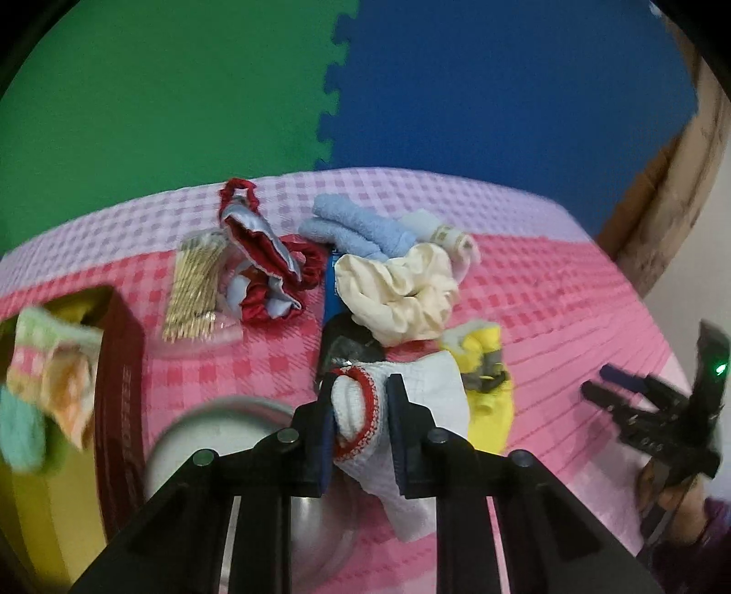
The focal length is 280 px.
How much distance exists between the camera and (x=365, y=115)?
31.5 cm

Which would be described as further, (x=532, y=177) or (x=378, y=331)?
(x=532, y=177)

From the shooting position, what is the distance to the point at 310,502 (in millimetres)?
97

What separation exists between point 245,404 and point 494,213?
0.422 m

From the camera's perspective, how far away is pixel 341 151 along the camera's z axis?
0.349m

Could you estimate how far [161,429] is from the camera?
0.132m

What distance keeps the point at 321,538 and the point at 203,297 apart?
0.169 meters

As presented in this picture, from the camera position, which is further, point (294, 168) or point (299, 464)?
point (294, 168)

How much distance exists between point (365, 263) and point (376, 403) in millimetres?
99

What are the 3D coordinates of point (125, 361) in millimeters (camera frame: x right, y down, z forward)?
(-140, 30, 120)

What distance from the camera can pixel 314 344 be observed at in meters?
0.197

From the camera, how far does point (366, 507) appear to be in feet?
0.431

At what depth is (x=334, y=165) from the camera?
1.192ft

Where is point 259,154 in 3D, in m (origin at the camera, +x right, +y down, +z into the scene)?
(-0.137, -0.205, 0.311)

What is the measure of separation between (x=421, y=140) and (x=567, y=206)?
47.7 cm

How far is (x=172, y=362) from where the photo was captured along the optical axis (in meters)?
0.163

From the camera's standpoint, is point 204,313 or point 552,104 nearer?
point 204,313
